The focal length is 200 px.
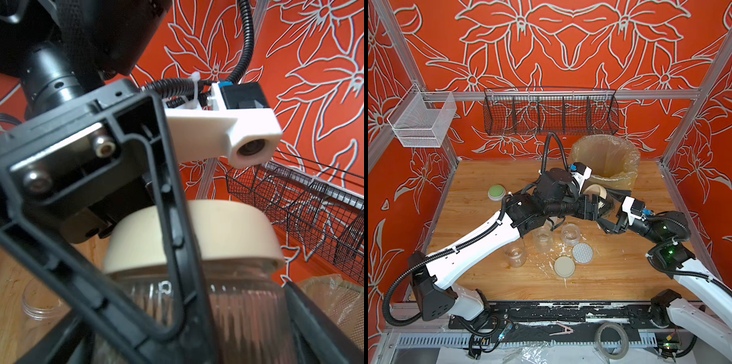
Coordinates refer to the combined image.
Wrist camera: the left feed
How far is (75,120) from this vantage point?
9.0 centimetres

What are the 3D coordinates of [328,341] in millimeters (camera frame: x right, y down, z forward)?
(44, 45, 59)

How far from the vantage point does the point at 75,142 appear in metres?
0.08

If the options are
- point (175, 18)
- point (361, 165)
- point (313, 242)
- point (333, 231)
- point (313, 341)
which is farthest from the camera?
point (175, 18)

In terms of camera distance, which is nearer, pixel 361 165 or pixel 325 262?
pixel 361 165

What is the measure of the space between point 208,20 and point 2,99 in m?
0.69

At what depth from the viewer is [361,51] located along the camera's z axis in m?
0.48

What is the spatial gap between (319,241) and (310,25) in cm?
61.8

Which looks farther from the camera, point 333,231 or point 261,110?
point 333,231

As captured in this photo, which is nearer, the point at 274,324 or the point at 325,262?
the point at 274,324

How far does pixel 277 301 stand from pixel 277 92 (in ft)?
2.50

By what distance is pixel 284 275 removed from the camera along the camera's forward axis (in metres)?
0.61

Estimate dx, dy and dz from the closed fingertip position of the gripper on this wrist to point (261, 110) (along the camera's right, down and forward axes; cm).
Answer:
(5.5, -10.0, 5.7)

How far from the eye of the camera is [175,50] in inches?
28.30

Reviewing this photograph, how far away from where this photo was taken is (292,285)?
86 mm

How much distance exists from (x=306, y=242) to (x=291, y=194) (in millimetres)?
135

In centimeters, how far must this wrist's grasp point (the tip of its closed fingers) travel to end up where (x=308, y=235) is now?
59.1

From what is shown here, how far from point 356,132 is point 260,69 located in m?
0.43

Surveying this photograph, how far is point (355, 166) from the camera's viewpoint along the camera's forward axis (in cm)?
47.5

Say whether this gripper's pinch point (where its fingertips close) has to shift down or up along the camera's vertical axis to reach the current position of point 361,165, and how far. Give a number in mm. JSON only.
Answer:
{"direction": "up", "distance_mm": 86}

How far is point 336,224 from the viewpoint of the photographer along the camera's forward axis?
0.50 meters

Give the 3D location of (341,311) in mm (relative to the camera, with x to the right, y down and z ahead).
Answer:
(245, 185, 300)

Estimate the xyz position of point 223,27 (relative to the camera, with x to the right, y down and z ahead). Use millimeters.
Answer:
(163, -555, 764)

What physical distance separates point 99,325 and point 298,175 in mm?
628

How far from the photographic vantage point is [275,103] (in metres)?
0.69

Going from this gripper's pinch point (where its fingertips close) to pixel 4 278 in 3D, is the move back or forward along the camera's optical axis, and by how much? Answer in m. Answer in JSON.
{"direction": "forward", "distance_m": 0.389}

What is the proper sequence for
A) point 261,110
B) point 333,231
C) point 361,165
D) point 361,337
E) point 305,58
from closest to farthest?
point 261,110, point 361,337, point 361,165, point 333,231, point 305,58
